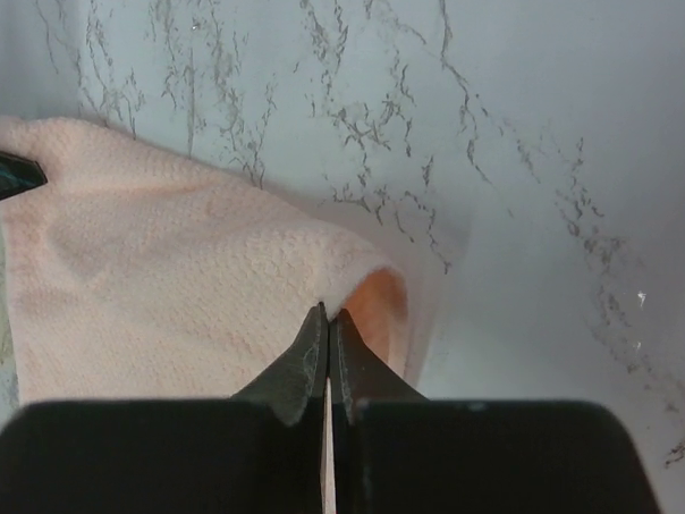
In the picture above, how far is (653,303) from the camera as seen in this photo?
0.417ft

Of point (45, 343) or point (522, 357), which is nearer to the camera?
point (522, 357)

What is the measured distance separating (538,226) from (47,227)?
0.853 ft

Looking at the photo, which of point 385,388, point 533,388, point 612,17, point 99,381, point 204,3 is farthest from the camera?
point 99,381

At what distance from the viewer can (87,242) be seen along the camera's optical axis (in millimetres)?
231

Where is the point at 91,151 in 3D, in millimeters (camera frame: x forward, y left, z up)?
(228, 131, 55)

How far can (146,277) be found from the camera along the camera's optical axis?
0.678ft

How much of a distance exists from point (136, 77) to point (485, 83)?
0.171 metres

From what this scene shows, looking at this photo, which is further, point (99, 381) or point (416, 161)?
point (99, 381)

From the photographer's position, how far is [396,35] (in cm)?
15.3

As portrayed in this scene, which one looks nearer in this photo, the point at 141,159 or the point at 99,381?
the point at 141,159

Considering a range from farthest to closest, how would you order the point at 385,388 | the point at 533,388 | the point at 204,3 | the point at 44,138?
the point at 44,138, the point at 204,3, the point at 533,388, the point at 385,388

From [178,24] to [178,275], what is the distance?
11.5cm

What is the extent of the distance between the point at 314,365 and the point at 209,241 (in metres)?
0.113

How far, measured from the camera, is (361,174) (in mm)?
166

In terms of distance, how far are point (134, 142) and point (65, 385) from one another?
16.7 cm

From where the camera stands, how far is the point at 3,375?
0.338m

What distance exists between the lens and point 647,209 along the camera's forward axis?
0.409ft

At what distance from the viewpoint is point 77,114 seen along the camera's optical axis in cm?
24.6

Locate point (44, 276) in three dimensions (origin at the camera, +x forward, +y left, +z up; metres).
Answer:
(0.261, 0.179, -0.012)

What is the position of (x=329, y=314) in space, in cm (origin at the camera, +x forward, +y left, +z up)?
(13.9, 0.4, -1.8)

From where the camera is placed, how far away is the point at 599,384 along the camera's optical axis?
0.137 meters

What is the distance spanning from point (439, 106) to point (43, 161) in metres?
0.219
